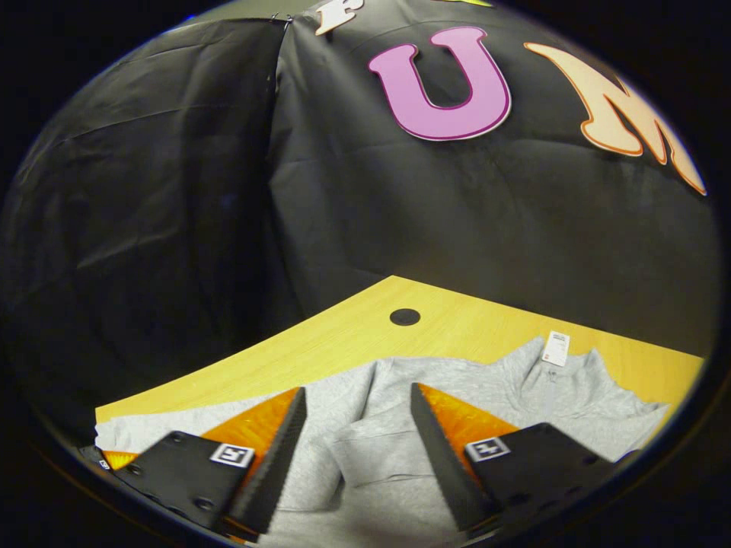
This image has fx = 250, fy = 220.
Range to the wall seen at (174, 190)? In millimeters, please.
Estimated at 454 mm.
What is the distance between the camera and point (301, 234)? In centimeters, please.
68.1 cm.
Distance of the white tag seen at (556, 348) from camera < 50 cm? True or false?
true
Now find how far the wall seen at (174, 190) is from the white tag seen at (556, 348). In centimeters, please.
roughly 88.5 cm
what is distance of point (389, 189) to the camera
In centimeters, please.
It's roughly 47.6 cm from the lens.
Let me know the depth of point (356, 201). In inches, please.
Its depth is about 21.6 in.
